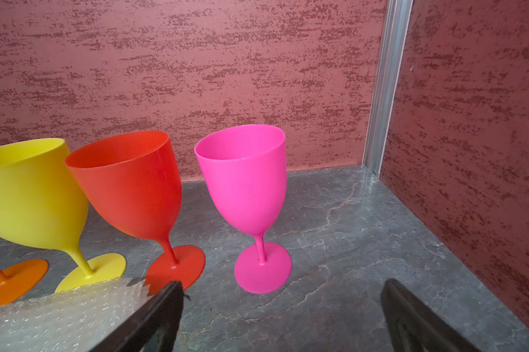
Prompt: Distance between end-effector fingertips and the bubble sheet at (49, 328)?
[A] 25.2 centimetres [B] 43.2 centimetres
Response: A

